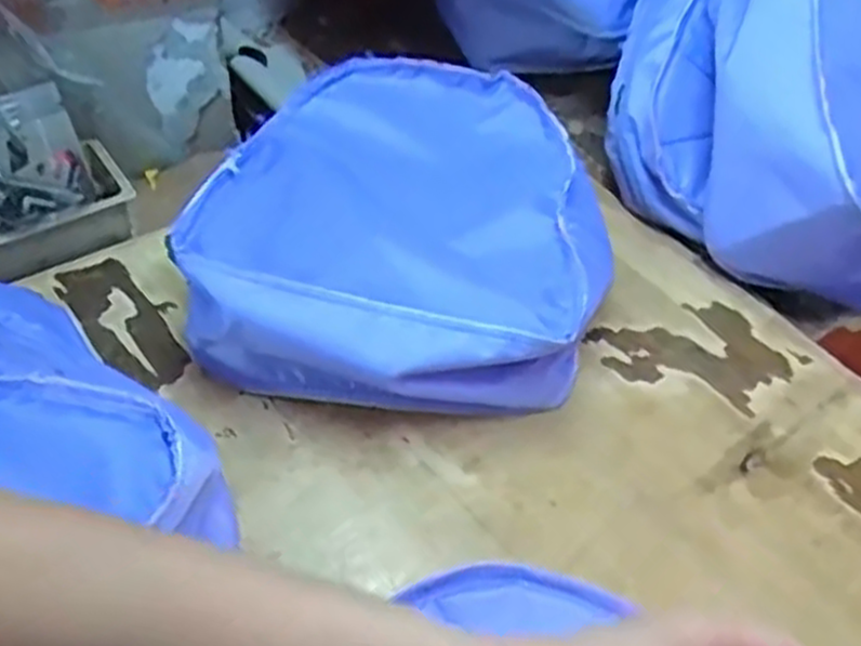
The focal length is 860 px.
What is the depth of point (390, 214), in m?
0.630
